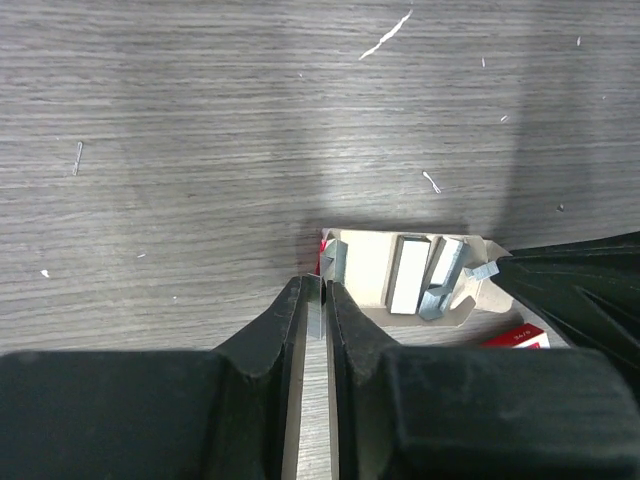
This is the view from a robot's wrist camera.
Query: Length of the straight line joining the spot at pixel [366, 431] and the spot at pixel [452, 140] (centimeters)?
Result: ~14 cm.
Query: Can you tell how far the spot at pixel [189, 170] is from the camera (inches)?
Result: ~6 in.
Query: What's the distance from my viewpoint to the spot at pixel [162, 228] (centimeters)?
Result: ~15 cm.
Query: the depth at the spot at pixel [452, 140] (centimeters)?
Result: ~16 cm.
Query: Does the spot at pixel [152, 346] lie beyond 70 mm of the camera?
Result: Yes.
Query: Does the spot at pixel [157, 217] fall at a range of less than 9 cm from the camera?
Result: No.
